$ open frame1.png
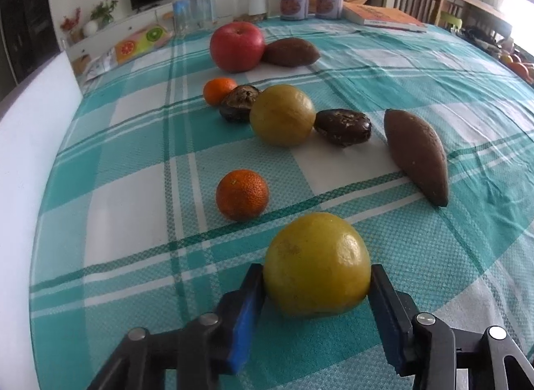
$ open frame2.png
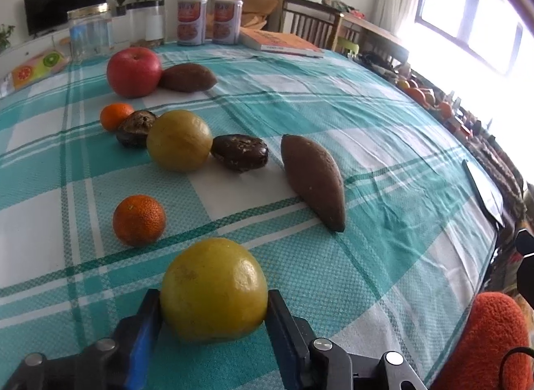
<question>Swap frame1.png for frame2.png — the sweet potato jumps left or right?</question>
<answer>Left</answer>
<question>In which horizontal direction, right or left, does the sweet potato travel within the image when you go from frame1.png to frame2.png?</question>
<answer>Left</answer>
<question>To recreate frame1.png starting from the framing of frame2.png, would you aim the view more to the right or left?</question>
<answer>Left</answer>
